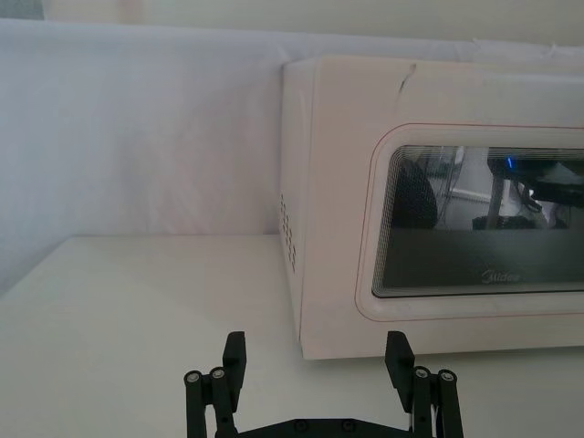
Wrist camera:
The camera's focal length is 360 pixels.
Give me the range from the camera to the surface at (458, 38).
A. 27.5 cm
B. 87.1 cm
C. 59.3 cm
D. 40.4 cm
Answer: C. 59.3 cm
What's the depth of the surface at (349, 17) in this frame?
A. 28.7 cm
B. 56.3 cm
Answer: B. 56.3 cm
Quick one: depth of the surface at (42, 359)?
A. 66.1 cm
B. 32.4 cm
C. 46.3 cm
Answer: B. 32.4 cm
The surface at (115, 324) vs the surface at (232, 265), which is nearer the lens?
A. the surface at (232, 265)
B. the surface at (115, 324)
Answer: B. the surface at (115, 324)
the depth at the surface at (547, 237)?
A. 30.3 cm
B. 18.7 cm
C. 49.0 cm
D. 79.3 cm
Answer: A. 30.3 cm
